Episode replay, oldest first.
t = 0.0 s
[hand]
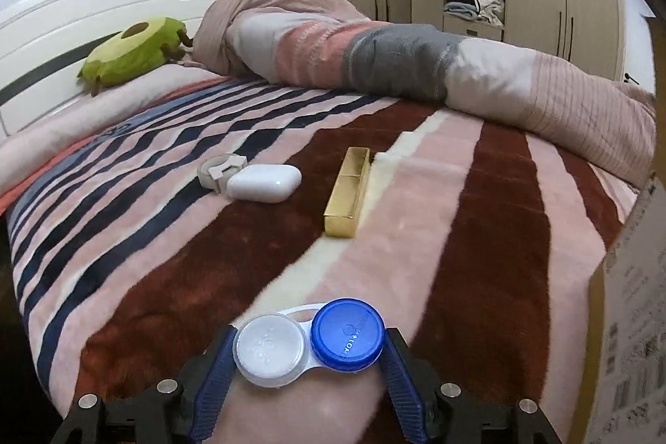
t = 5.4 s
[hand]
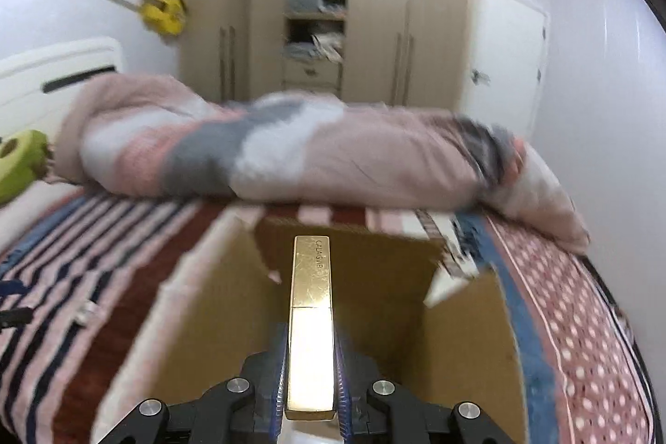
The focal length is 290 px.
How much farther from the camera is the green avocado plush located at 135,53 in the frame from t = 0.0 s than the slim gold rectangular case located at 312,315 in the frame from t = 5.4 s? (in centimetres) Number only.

37.0

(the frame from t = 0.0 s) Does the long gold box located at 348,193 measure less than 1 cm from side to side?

no

